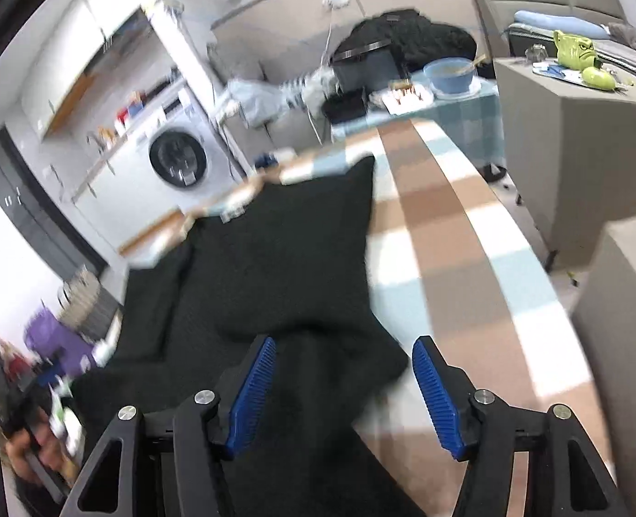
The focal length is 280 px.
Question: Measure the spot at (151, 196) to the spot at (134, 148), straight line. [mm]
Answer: About 474mm apart.

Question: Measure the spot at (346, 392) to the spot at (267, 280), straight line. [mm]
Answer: About 162mm apart.

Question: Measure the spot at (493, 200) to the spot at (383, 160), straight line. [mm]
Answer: About 210mm apart.

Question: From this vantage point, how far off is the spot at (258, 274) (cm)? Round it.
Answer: About 33cm from the camera.

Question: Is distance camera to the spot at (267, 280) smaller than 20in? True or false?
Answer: true

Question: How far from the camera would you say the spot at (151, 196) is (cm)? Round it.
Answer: Its depth is about 205cm.

